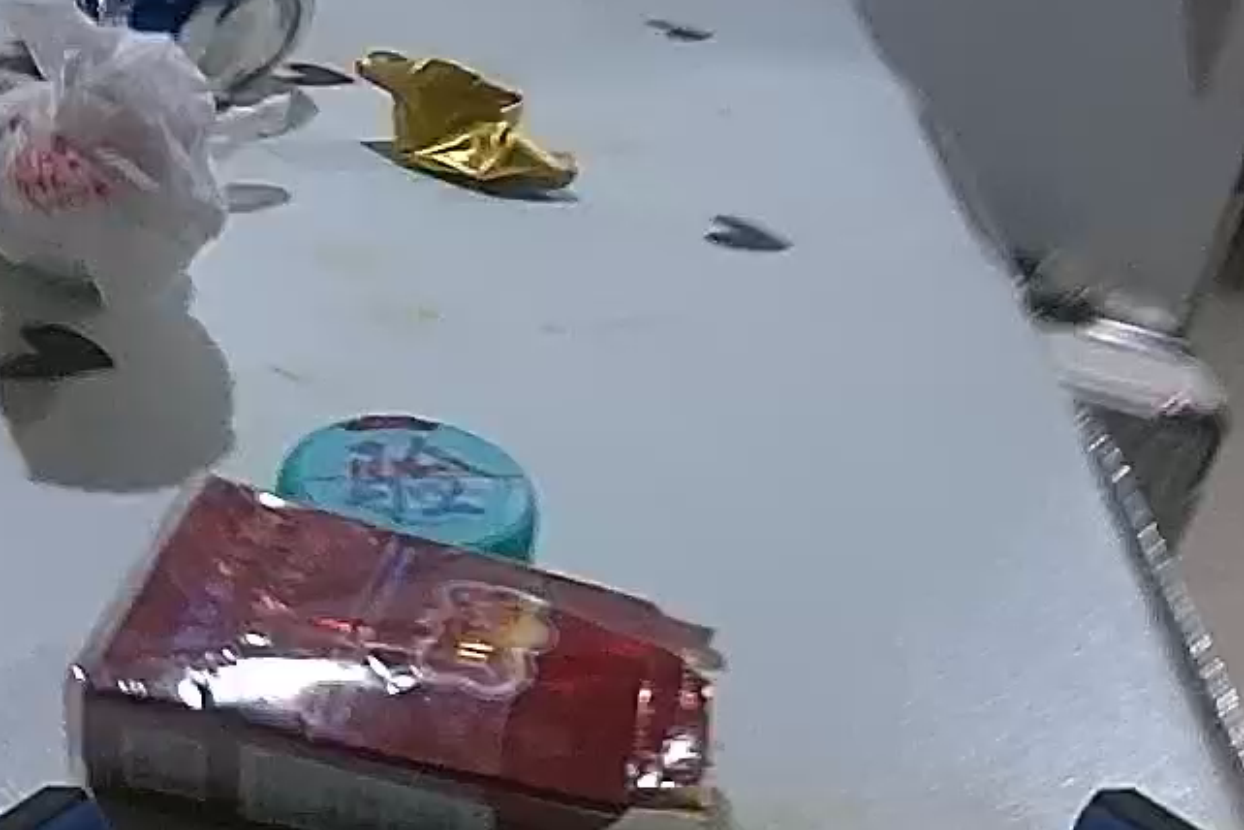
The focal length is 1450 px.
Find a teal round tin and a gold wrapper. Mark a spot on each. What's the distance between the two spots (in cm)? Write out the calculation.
Teal round tin: pixel (405, 479), depth ≈ 25.9 cm
Gold wrapper: pixel (467, 127), depth ≈ 44.5 cm
Offset in the image plane ≈ 10.9 cm
Depth offset = 44.5 - 25.9 = 18.6 cm
Total distance = sqrt(offset in the image plane^2 + depth offset^2) = sqrt(10.9^2 + 18.6^2) = 21.6 cm
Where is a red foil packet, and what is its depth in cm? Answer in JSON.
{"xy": [400, 701], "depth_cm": 19.2}
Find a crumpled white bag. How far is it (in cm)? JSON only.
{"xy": [90, 156], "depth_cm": 25.5}
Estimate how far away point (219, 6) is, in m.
0.420
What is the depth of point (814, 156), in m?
0.544
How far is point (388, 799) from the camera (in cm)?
19.0
